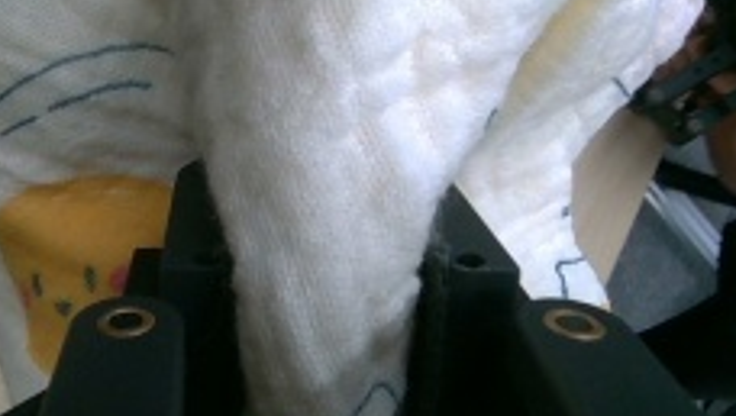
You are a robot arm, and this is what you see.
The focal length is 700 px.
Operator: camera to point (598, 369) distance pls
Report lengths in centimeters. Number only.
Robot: 7.0
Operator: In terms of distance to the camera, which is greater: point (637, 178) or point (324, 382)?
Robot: point (637, 178)
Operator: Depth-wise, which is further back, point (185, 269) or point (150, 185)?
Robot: point (150, 185)
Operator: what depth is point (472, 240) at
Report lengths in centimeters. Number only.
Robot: 8.4
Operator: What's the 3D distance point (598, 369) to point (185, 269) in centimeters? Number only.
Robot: 4.1
